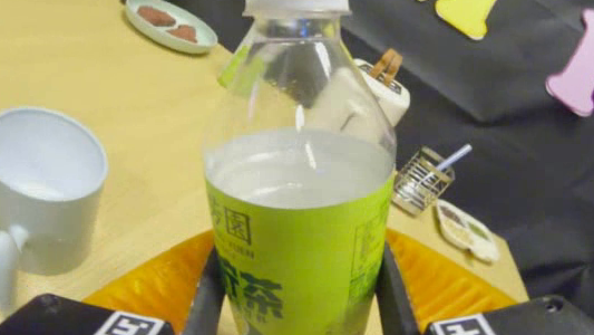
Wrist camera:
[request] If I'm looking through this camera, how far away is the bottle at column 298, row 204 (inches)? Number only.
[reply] 3.9
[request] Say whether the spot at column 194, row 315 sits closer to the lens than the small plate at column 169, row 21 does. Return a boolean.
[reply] true
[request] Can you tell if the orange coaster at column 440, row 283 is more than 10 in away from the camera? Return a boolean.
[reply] false
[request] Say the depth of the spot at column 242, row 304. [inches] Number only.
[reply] 5.1
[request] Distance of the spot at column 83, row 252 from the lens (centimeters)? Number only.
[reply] 21.5
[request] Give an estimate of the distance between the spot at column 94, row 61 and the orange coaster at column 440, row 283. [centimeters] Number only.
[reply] 52.1
